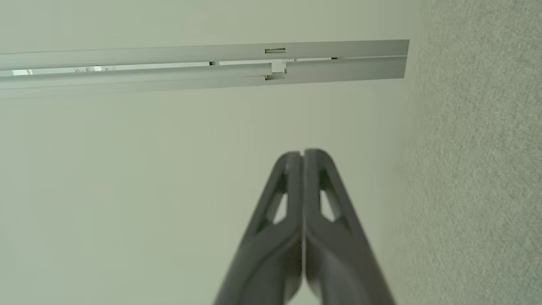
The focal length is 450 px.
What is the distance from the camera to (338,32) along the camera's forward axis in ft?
2.456

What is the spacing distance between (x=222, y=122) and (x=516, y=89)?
2.192ft

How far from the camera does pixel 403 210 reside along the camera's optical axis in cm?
42.0

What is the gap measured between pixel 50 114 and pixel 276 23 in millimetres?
447

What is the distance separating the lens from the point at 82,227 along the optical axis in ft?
3.285

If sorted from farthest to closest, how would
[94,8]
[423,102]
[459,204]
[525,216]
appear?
[94,8]
[423,102]
[459,204]
[525,216]

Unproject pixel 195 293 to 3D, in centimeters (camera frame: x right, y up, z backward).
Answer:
(-17.9, -34.1, -112.4)

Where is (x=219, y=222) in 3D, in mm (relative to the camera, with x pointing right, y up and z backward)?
(-108, -150, -994)

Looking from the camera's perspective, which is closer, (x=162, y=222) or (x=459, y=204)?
(x=459, y=204)

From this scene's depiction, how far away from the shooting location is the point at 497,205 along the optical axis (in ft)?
0.790

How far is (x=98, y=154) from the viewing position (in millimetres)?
888

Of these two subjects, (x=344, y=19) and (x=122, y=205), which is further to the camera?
(x=122, y=205)

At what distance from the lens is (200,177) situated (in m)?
0.922

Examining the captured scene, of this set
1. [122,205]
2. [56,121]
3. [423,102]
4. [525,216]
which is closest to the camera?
[525,216]

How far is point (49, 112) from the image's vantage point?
0.835 metres

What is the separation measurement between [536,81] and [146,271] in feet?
3.328

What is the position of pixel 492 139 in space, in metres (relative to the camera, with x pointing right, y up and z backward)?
(0.121, 0.007, -0.243)

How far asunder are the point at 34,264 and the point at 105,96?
50.0 centimetres

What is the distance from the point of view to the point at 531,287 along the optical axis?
0.703 ft

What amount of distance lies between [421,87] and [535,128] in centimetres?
16.7

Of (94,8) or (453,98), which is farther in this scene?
(94,8)

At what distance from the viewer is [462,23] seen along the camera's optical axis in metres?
0.274

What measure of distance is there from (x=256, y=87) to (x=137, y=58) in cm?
21.0
